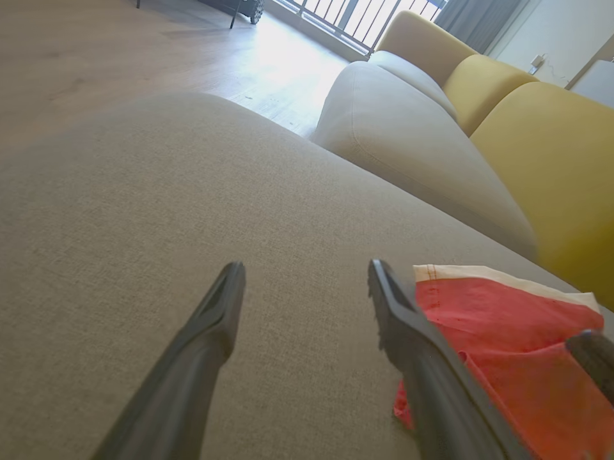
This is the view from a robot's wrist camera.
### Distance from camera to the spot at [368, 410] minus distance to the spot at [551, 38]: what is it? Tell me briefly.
Around -173.6 centimeters, I think.

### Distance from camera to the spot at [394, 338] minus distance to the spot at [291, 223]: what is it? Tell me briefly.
Around -20.5 centimeters, I think.

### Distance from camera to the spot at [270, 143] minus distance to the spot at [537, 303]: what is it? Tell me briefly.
Around 14.9 centimeters, I think.

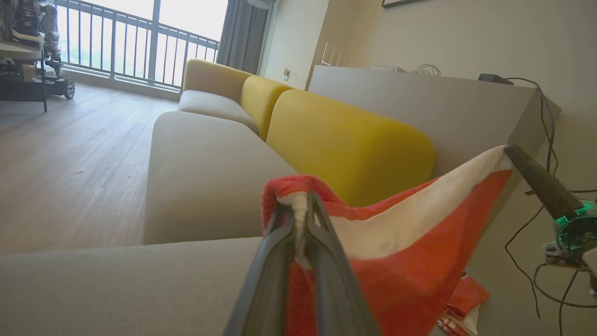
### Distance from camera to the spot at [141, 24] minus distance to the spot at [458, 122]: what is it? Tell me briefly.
Around 202.5 centimeters, I think.

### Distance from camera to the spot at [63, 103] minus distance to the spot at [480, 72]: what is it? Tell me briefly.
Around 89.2 centimeters, I think.

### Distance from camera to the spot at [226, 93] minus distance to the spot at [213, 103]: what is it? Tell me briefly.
Around 57.4 centimeters, I think.

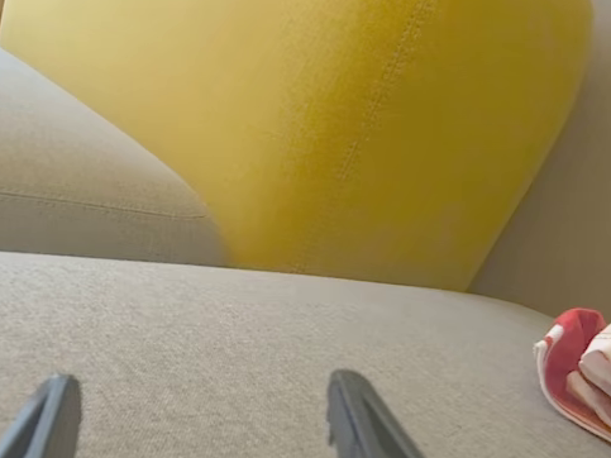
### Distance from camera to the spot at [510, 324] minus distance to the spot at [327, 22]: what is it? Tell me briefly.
Around -17.3 centimeters, I think.

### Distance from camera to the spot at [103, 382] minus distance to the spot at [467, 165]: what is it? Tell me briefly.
Around -51.3 centimeters, I think.

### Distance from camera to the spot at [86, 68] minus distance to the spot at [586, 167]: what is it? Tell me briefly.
Around 20.0 centimeters, I think.

